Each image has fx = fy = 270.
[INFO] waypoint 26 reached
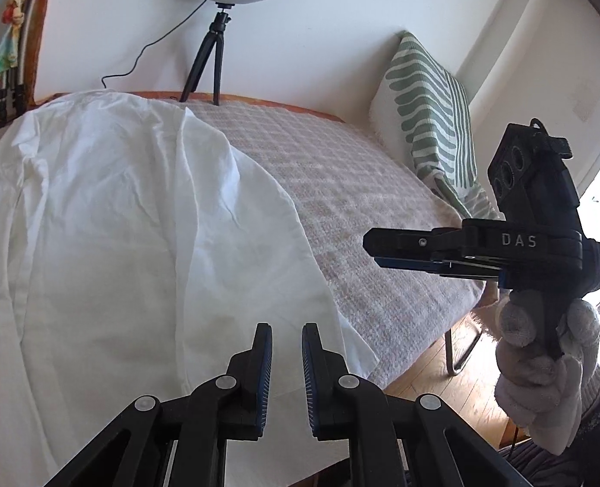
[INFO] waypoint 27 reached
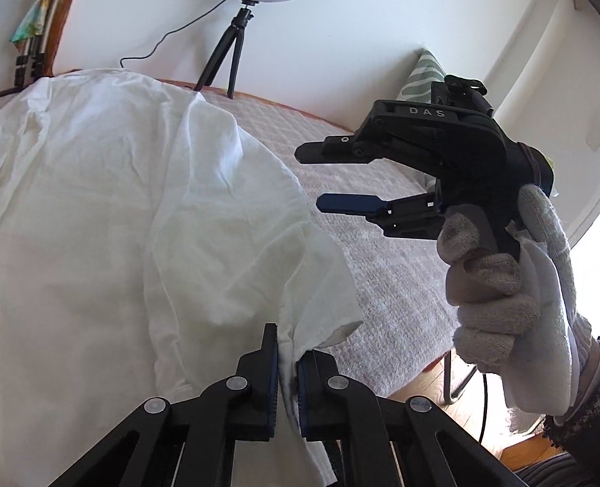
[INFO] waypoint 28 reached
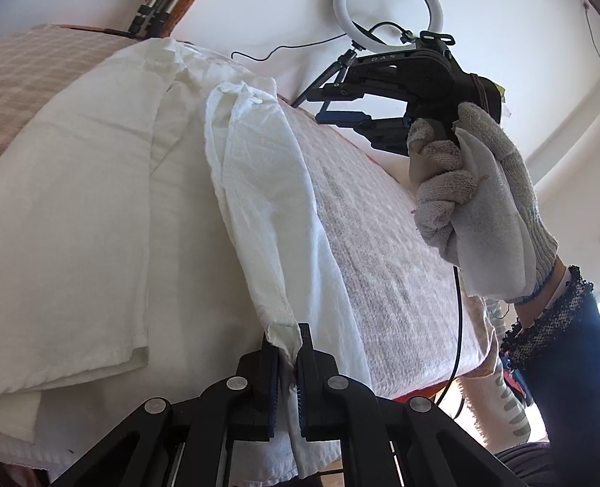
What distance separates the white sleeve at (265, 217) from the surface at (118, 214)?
~8.8 cm

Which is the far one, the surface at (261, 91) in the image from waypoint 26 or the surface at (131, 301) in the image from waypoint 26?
The surface at (261, 91) in the image from waypoint 26

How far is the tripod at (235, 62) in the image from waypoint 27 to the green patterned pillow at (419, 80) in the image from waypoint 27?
~56.4 cm

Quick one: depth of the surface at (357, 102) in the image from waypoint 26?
~78.8 cm

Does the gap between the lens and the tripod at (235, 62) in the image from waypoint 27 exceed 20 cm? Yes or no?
Yes

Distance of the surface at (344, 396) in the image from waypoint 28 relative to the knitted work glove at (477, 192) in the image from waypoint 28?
~14.0 cm

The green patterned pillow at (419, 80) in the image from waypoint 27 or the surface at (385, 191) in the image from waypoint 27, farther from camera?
The green patterned pillow at (419, 80) in the image from waypoint 27

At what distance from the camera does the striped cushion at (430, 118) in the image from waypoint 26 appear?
~64.8 cm

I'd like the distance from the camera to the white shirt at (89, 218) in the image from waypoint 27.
~13.7 cm

